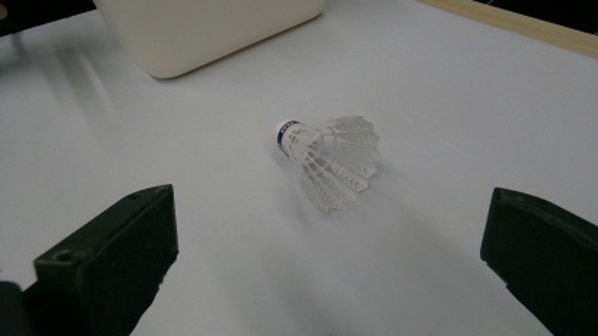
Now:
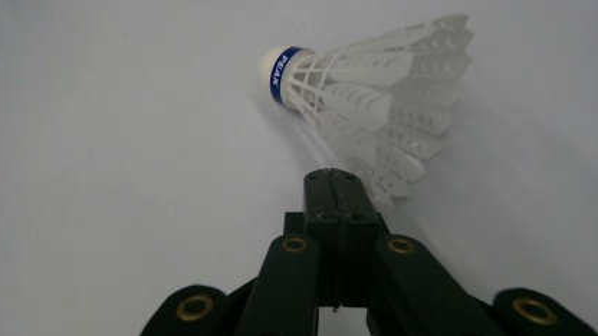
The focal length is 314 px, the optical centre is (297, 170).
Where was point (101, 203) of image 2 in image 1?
[195, 200]
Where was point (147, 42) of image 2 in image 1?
[210, 117]
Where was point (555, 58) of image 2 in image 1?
[439, 111]
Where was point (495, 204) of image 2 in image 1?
[421, 175]
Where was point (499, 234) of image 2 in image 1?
[425, 187]
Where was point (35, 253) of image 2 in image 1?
hidden
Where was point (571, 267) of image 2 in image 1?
[461, 196]
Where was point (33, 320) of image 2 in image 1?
hidden
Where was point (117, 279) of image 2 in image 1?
[213, 236]
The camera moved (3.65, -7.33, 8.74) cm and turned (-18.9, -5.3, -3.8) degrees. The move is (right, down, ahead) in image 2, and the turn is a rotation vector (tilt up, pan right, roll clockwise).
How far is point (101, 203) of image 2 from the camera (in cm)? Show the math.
In image 1: (195, 200)
Lens distortion: small
With the camera's turn undone = (195, 200) rotated by (18.9, 5.3, 3.8) degrees = (226, 90)
Disparity in x = 226 - 101 = 125 px
Pixels from centre = 226 - 297 = -71 px
Depth = (focal length * move right - pixels from centre * move ahead) / disparity = (314 * 3.65 - (-71) * 8.74) / 125 = (1146.1 - (-620.54)) / 125 = 1766.64 / 125 = 14.1 cm
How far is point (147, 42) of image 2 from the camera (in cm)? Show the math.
In image 1: (210, 117)
Lens distortion: small
With the camera's turn undone = (210, 117) rotated by (18.9, 5.3, 3.8) degrees = (240, -3)
Disparity in x = 240 - 147 = 93 px
Pixels from centre = 240 - 297 = -57 px
Depth = (focal length * move right - pixels from centre * move ahead) / disparity = (314 * 3.65 - (-57) * 8.74) / 93 = (1146.1 - (-498.18)) / 93 = 1644.28 / 93 = 17.7 cm
